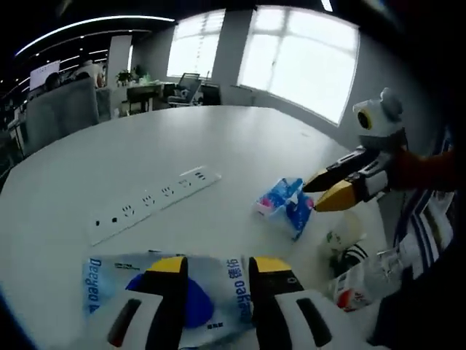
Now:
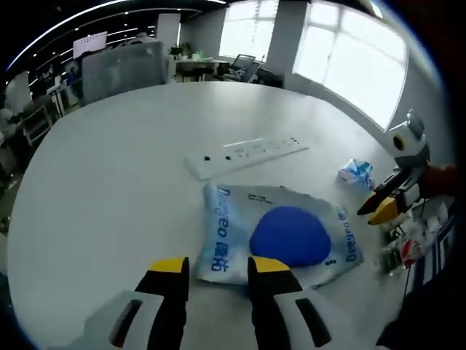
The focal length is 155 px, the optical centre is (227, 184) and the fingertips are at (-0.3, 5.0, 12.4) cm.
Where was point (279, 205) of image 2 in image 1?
[145, 270]
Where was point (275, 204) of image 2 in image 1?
[142, 270]
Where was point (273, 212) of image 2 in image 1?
[137, 278]
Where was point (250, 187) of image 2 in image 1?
[117, 256]
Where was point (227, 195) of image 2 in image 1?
[99, 266]
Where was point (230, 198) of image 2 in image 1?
[101, 268]
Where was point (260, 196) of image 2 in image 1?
[126, 264]
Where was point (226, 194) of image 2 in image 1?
[98, 264]
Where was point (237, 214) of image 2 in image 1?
[106, 284]
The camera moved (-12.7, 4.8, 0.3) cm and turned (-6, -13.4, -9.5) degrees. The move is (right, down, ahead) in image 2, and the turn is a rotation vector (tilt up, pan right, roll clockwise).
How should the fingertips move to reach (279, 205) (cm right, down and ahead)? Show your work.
Match in image 1: (145, 270)
Lens distortion: too large to triangulate
Depth by eye ≈ 16.8 cm
Right of the camera ≈ 5.9 cm
Down from the camera ≈ 2.4 cm
Offset = (right, down, depth) − fingertips = (5.9, 2.4, 16.8) − (-0.3, 5.0, 12.4) = (6.2, -2.6, 4.4) cm
Between the fingers? no
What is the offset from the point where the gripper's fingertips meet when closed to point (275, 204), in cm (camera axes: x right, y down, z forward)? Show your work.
Match in image 1: (142, 270)
Lens distortion: too large to triangulate
Depth by eye ≈ 16.9 cm
Right of the camera ≈ 5.5 cm
Down from the camera ≈ 2.3 cm
Offset = (right, down, depth) − fingertips = (5.5, 2.3, 16.9) − (-0.3, 5.0, 12.4) = (5.8, -2.7, 4.5) cm
Between the fingers? no
